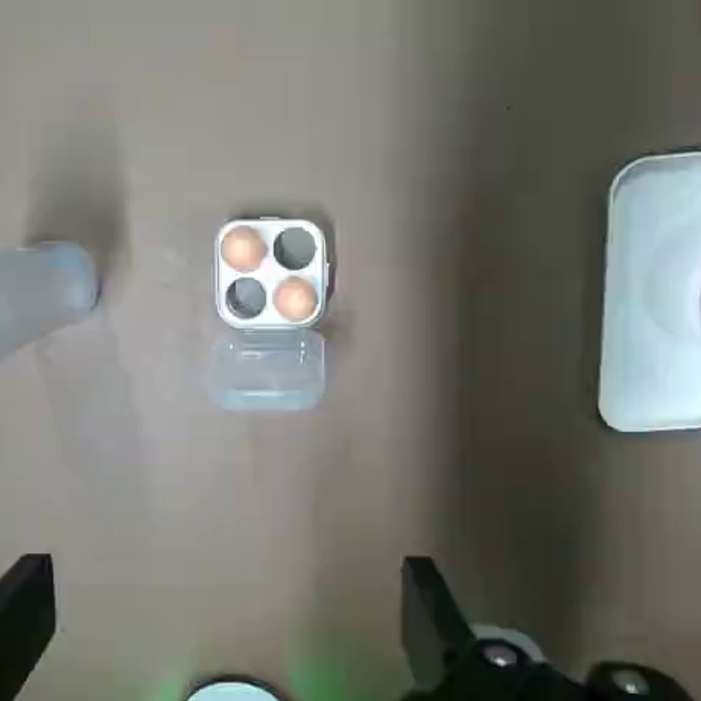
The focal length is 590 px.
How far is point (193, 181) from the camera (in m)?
0.573
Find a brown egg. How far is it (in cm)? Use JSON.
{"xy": [295, 297], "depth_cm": 55.0}
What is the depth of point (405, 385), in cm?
61.1
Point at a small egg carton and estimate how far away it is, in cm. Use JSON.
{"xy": [295, 244], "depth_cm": 55.8}
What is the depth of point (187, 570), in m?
0.683
